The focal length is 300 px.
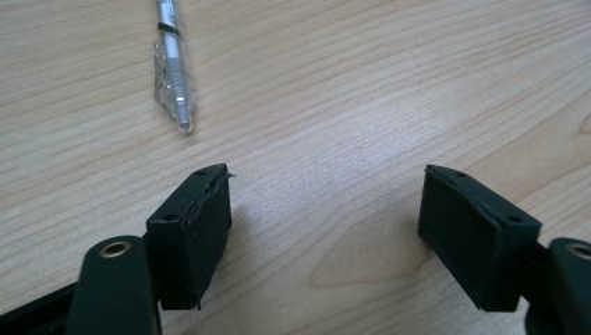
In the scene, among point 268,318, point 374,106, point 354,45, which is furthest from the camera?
point 354,45

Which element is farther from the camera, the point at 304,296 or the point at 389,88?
the point at 389,88

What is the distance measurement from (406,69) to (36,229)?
0.538ft

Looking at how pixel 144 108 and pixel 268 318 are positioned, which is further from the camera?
pixel 144 108

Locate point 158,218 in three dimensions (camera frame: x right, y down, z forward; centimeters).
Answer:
(-2.9, 1.1, 6.3)

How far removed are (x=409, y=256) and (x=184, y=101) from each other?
10.5cm

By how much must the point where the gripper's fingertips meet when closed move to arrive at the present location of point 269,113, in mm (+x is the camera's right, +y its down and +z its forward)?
(-21, -31, 17)

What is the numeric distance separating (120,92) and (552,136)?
0.617ft

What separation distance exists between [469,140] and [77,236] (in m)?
0.152

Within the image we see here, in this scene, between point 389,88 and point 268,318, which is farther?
point 389,88

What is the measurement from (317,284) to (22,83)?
6.31 inches

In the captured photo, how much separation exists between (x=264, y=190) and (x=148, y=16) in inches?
5.00

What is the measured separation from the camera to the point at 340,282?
0.096m

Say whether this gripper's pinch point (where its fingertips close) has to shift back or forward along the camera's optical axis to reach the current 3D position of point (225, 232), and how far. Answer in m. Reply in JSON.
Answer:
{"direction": "back", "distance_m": 0.021}

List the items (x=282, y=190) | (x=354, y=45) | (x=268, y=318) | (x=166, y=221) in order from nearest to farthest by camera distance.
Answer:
(x=166, y=221)
(x=268, y=318)
(x=282, y=190)
(x=354, y=45)

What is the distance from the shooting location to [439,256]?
0.082m

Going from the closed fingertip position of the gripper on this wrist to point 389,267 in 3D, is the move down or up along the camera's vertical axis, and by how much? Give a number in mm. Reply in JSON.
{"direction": "down", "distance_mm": 25}

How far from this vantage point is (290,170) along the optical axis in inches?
4.60

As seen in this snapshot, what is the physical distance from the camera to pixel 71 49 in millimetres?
152

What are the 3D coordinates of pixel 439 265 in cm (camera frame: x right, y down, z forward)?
(4.7, 3.2, 9.9)

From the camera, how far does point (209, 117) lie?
0.130m

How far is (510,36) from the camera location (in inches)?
6.15

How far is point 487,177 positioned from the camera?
0.377 feet

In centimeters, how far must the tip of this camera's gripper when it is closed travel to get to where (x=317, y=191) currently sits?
0.3

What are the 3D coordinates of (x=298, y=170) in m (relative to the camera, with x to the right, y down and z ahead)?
(0.001, 0.001, 0.117)

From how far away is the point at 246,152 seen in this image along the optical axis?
121 mm

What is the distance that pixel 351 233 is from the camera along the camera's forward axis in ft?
0.342
